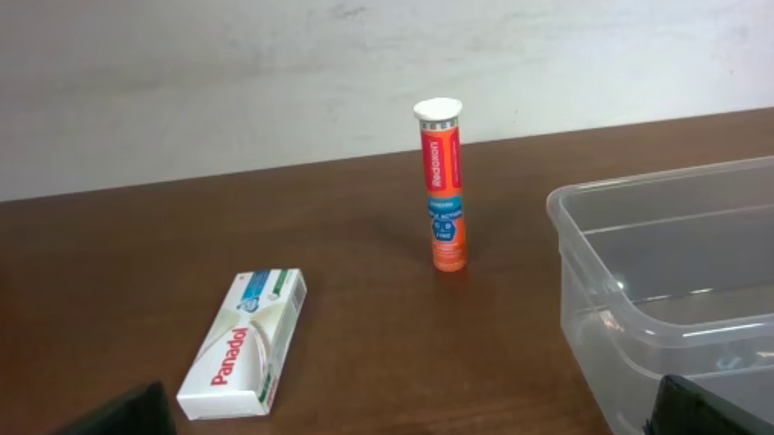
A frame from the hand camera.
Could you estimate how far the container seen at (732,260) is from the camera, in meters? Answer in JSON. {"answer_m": 0.338}
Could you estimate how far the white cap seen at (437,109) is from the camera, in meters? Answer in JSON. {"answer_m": 0.341}
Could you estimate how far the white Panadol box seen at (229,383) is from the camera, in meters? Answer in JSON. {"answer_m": 0.294}
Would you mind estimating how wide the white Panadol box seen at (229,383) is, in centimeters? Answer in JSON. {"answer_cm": 5.6}
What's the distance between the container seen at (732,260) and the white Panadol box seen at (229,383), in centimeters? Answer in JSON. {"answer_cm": 33.9}
